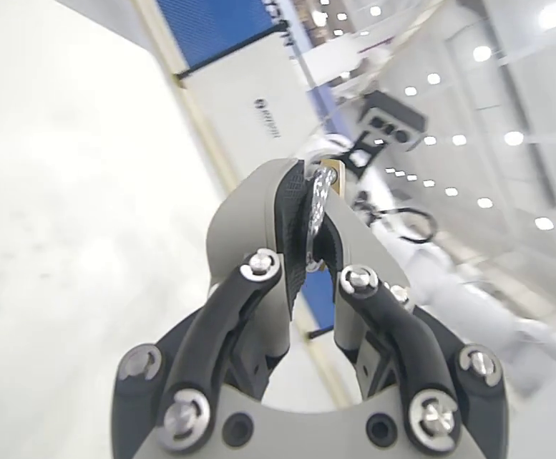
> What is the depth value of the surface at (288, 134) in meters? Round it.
3.1 m.
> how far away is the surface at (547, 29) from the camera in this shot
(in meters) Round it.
The surface at (547, 29) sits about 5.3 m away.
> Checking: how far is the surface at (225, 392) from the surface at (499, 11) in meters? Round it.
Roughly 8.5 m in a straight line.
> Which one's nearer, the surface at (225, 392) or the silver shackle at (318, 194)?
The surface at (225, 392), I think.
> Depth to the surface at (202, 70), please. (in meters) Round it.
Estimated at 3.1 m.
